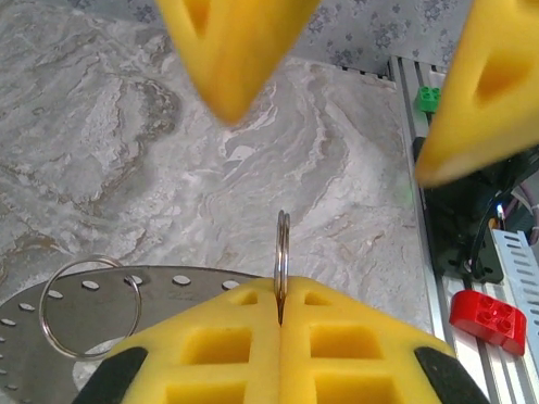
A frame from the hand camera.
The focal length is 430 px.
Operator: Is it the red block seen at (480, 315) or the green block seen at (427, 96) that's closer to the camera?
Robot: the red block
Operator: For a two-finger grasp, how wide is the red block seen at (480, 315), in cm?
Robot: roughly 4 centimeters
